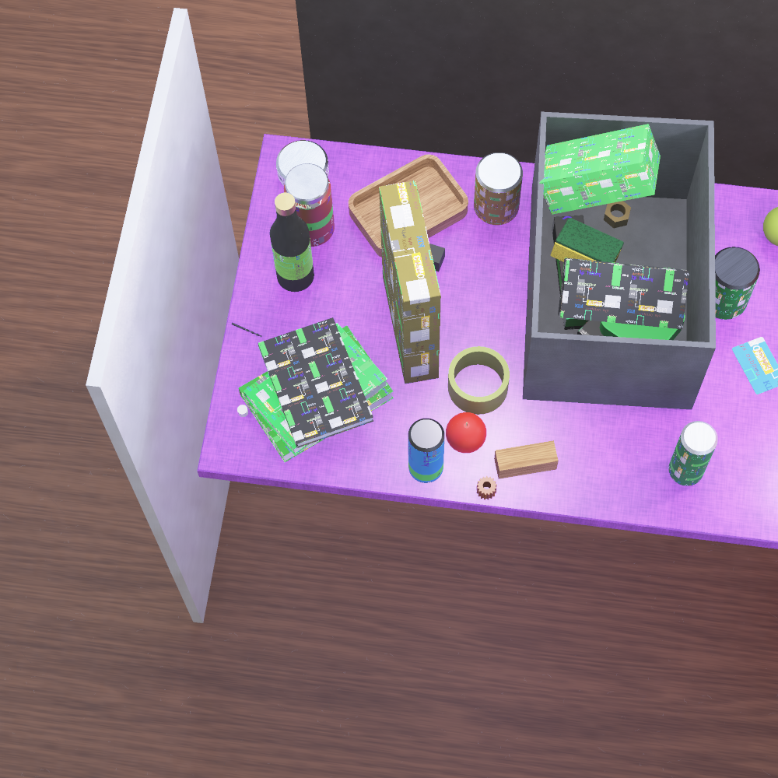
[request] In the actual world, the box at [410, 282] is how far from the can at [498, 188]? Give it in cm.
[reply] Straight line: 33 cm.
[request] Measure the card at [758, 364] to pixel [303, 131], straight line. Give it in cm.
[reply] About 152 cm.
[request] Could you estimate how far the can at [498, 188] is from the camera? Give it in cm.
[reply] The can at [498, 188] sits about 255 cm away.
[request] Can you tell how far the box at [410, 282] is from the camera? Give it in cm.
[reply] I'd say 229 cm.
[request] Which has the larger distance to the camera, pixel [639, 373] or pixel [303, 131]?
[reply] Pixel [303, 131], by depth.
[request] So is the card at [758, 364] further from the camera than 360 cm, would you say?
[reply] no
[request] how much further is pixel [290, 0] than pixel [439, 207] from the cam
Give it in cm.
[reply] My estimate is 122 cm.
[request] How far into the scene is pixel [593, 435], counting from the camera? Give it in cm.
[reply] 249 cm.
